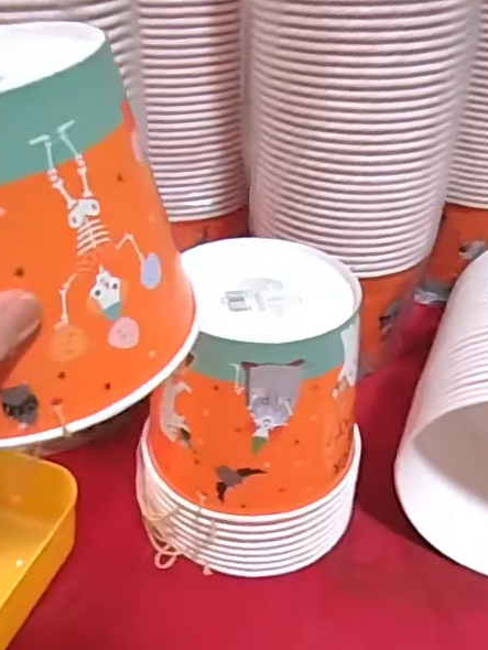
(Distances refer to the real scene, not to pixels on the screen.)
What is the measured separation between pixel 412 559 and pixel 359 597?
0.050 m

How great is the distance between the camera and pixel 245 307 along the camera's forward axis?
414mm

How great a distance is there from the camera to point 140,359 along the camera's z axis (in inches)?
11.34

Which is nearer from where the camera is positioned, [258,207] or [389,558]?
[389,558]

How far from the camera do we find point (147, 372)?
292 mm

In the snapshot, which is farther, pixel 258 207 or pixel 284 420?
pixel 258 207

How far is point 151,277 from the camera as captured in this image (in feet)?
0.939

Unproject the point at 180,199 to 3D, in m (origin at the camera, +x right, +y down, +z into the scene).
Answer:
(-0.059, -0.115, 0.604)

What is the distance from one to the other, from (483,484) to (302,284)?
0.340 meters

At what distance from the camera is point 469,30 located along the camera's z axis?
1.660ft

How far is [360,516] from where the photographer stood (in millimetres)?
501

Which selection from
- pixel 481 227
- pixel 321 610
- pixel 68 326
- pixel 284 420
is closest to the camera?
pixel 68 326

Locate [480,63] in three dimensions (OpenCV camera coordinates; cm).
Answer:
(24.0, -26.5, 66.7)

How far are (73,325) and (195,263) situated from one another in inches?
8.13

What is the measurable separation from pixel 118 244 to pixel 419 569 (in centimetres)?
32.9

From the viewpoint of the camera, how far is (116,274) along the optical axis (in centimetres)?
26.9

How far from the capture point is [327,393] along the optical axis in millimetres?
400

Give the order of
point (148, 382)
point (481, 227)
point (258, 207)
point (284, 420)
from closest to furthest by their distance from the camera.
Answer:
point (148, 382)
point (284, 420)
point (258, 207)
point (481, 227)

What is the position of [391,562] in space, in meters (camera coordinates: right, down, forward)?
(0.107, 0.172, 0.458)

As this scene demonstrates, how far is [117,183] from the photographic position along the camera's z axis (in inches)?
10.35

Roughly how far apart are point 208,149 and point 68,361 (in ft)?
1.253

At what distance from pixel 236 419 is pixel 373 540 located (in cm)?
17.2

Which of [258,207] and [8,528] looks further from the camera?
[258,207]
